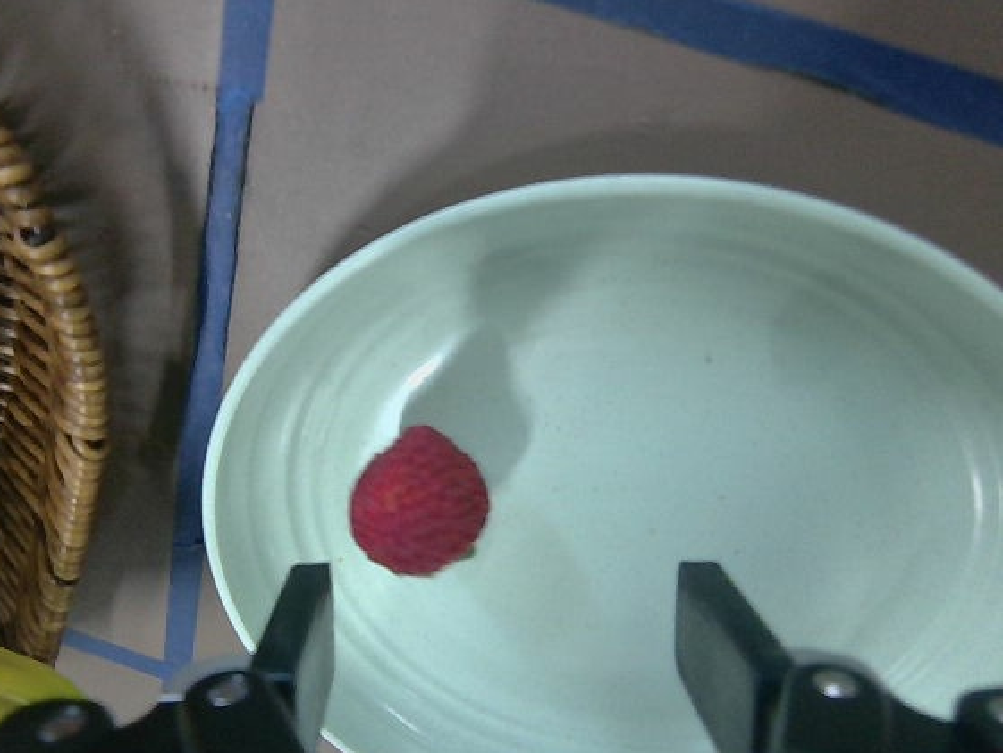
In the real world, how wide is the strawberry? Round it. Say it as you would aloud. Three centimetres
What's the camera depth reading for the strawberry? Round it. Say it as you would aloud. Eighteen centimetres
